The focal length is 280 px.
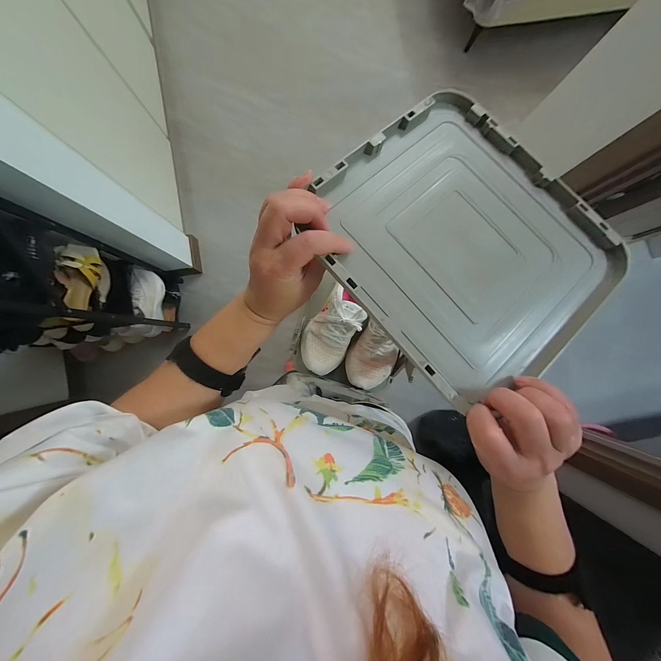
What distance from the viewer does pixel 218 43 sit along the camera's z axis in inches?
51.80

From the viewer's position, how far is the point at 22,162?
64.0cm

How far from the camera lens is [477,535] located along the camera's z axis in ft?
0.710

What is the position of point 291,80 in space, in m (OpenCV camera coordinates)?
(-0.200, -1.265, 1.404)

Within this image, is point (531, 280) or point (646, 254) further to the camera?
point (646, 254)

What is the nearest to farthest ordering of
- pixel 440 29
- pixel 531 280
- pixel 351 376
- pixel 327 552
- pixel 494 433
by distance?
pixel 327 552
pixel 494 433
pixel 531 280
pixel 351 376
pixel 440 29

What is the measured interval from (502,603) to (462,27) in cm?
204.2

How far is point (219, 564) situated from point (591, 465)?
3.689 feet

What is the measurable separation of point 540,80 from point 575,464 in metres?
1.359

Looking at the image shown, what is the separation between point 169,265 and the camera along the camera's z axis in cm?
113.7

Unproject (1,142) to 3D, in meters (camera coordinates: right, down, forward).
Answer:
(-0.704, -0.403, 0.593)

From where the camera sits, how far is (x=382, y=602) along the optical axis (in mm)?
137

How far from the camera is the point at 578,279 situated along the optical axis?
271mm

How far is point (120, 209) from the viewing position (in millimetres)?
895

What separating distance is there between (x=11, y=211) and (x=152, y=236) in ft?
1.529

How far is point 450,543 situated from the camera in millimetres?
194

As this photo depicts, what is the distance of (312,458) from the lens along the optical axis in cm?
21.3

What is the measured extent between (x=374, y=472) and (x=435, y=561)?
0.209 feet

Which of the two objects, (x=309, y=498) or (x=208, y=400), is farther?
(x=208, y=400)

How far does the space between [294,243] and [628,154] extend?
2.629 feet

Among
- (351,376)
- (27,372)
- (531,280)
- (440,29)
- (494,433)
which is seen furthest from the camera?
(440,29)

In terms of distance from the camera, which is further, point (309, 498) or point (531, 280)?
point (531, 280)

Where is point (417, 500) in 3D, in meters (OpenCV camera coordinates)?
(0.065, 0.127, 0.207)
